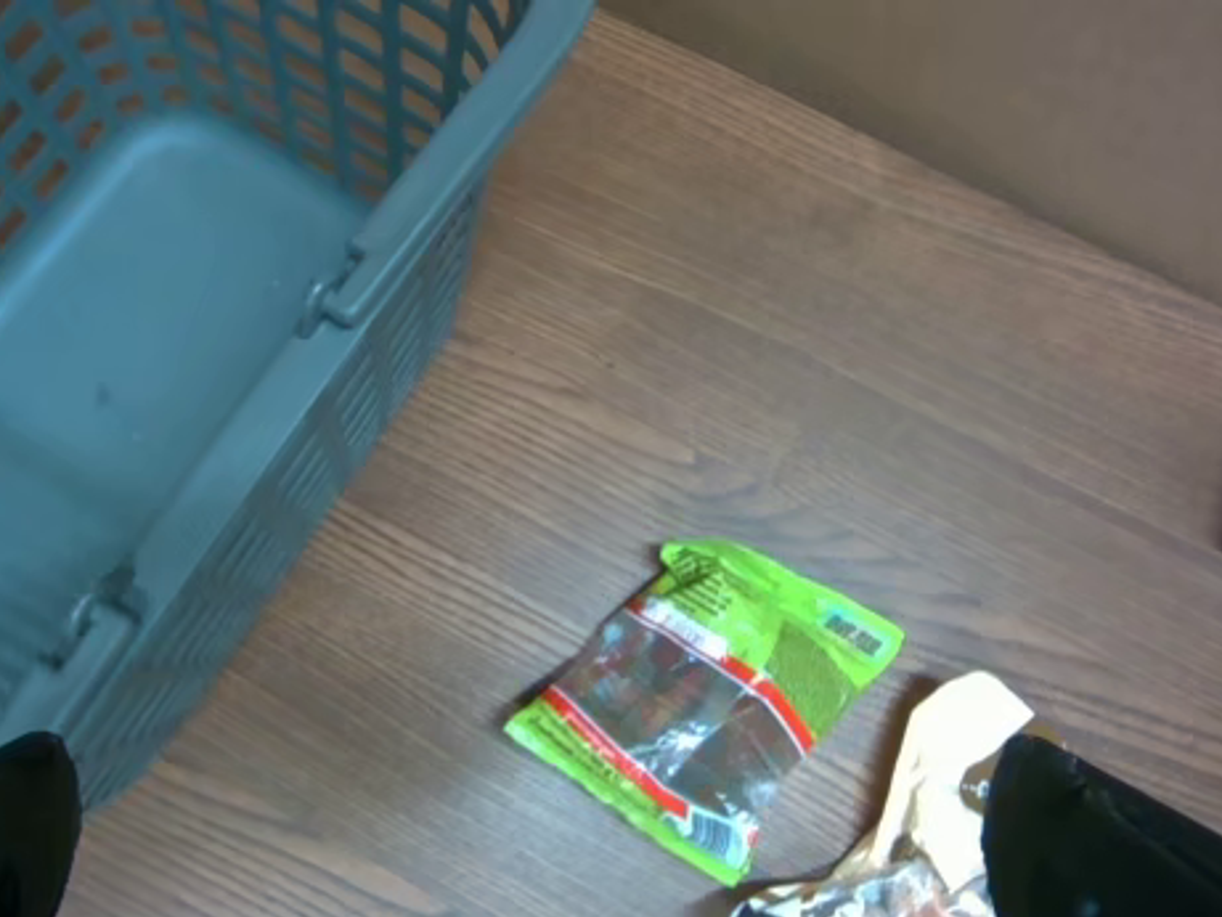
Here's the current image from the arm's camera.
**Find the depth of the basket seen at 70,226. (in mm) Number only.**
502

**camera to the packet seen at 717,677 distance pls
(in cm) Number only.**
43.9

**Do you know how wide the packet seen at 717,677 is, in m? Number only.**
0.122

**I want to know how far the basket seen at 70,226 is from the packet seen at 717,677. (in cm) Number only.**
44.6

